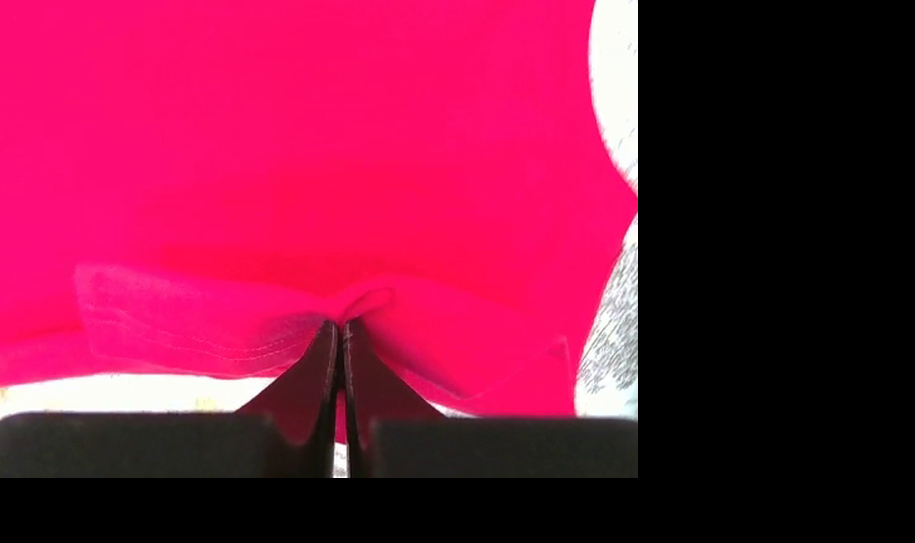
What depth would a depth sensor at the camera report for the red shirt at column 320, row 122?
241 millimeters
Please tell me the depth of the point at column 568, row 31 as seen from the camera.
217 millimeters
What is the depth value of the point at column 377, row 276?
247 millimeters
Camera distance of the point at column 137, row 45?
248 millimeters
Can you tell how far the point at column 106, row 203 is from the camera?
269 millimeters
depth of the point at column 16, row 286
285 millimeters
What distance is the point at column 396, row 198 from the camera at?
243 millimeters
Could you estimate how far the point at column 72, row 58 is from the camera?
255 millimeters
